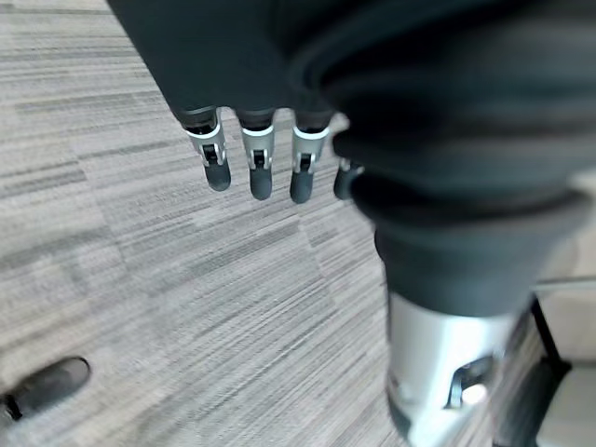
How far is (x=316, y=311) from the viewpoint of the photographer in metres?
0.71

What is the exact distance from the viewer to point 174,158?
1.957 ft

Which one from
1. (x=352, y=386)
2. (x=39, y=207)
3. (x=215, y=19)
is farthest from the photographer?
(x=352, y=386)

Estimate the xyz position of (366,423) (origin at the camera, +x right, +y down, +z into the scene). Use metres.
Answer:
(0.156, 0.461, 0.734)

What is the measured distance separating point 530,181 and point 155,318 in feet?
1.98

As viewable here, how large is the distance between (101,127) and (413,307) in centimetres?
66.4

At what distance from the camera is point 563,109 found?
3.8cm

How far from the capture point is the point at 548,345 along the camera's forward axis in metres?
1.27

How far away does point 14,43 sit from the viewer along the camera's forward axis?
1.605 ft

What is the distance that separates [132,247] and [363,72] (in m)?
0.59

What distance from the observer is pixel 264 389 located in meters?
0.62

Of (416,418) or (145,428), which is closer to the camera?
(416,418)

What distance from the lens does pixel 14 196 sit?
1.522 ft

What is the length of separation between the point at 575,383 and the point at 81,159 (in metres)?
1.57

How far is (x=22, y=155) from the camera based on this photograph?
1.564ft

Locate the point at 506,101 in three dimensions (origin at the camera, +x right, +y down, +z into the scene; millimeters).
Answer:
(26, -18, 38)

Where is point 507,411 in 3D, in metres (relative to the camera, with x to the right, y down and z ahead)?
(0.729, 0.616, 1.047)

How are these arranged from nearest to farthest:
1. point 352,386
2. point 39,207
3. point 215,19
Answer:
point 215,19 → point 39,207 → point 352,386

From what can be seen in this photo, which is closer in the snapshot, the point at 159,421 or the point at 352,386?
the point at 159,421

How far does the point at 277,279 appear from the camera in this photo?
672 millimetres

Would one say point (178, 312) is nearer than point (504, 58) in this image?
No

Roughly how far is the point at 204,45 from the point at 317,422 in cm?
75.9

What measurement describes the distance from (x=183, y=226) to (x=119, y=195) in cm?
12.3
